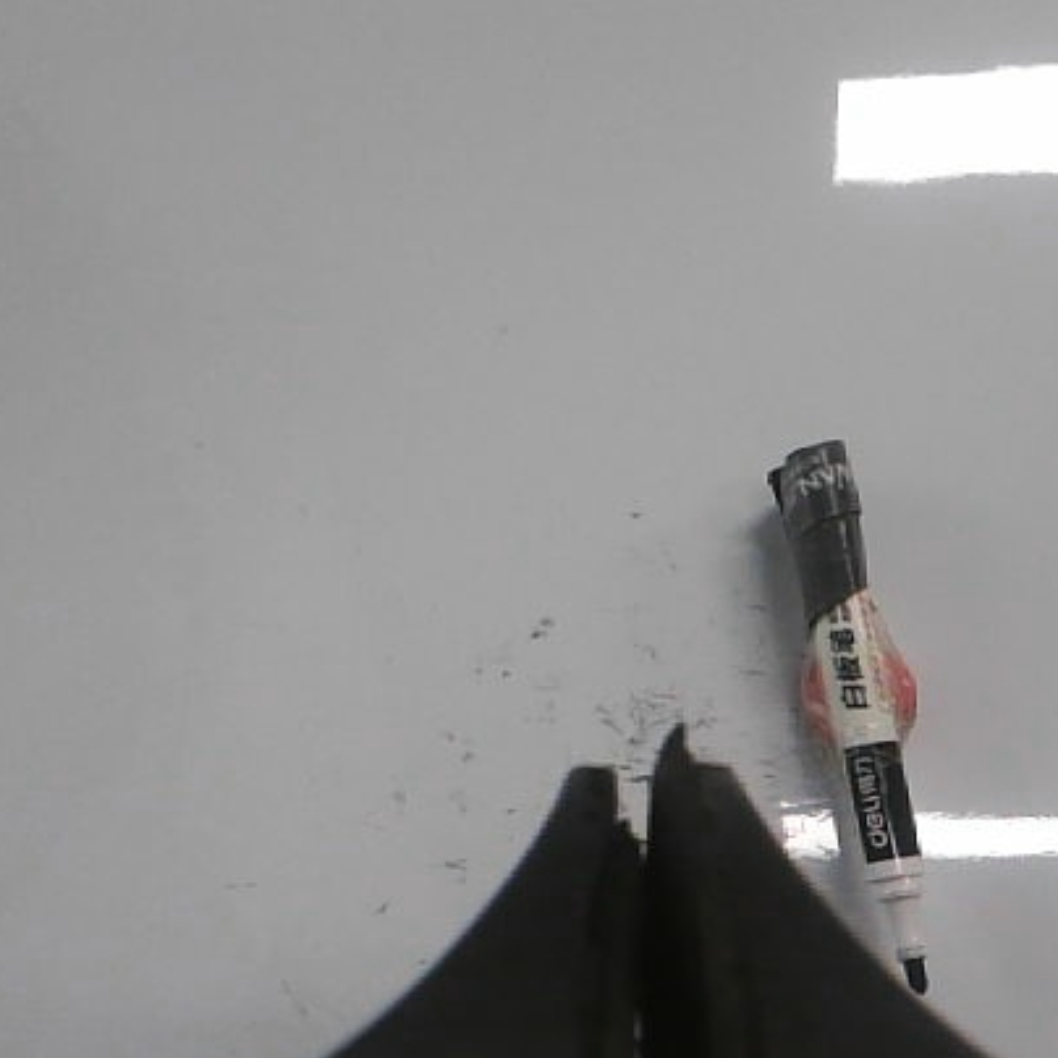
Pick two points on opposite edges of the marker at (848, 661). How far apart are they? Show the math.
Physical size ≈ 11.3 cm
Edges: (788, 460), (919, 897)
Apparent size = √((919 − 788)² + (897 − 460)²) = 456 px
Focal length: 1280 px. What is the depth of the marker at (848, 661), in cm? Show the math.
Depth = focal length × physical size ÷ apparent size = 1280 × 11.3 ÷ 456 = 31.7 cm
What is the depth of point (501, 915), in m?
0.094
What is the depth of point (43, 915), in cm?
33.8
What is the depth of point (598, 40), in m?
0.399
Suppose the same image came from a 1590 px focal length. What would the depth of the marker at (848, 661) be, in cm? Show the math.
Depth = focal length × physical size ÷ apparent size = 1590 × 11.3 ÷ 456 = 39.4 cm
